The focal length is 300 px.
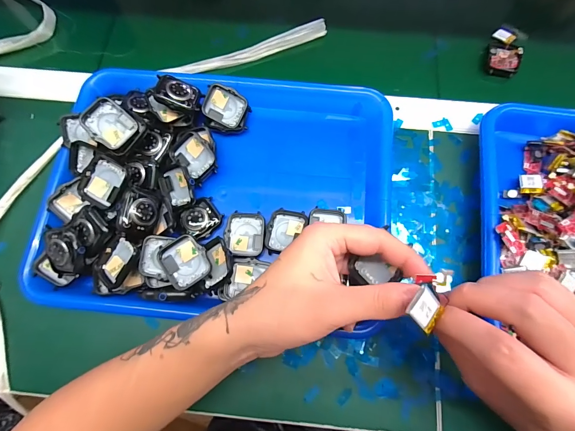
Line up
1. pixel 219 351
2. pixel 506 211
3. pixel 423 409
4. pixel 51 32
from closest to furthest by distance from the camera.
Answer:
pixel 219 351
pixel 423 409
pixel 506 211
pixel 51 32

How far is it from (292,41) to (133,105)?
19.9cm

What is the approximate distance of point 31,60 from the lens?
395mm

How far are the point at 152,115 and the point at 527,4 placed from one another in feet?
4.386

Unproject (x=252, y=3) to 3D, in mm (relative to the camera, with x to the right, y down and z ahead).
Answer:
(-158, -959, 1372)

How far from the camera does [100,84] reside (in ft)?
1.065

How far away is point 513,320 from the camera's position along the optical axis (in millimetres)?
156

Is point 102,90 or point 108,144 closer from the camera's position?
point 108,144

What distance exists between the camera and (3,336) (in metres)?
0.284

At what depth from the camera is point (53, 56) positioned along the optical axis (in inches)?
15.86

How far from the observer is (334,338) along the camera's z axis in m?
0.286

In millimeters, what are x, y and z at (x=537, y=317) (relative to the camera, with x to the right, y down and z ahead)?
(125, 51, 151)

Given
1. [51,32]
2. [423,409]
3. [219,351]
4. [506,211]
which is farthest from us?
[51,32]

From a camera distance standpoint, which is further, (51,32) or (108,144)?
(51,32)

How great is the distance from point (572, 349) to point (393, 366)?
0.156 m

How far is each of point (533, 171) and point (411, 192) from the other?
0.408ft

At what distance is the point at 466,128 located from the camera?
1.115ft

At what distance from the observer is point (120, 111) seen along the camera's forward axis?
11.41 inches

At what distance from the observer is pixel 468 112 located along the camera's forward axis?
1.131ft

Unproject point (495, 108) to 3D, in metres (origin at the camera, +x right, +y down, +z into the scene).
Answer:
(0.214, -0.109, 0.311)

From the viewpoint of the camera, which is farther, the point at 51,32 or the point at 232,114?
the point at 51,32

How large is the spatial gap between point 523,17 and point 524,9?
2.1cm

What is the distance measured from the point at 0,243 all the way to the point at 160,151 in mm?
189
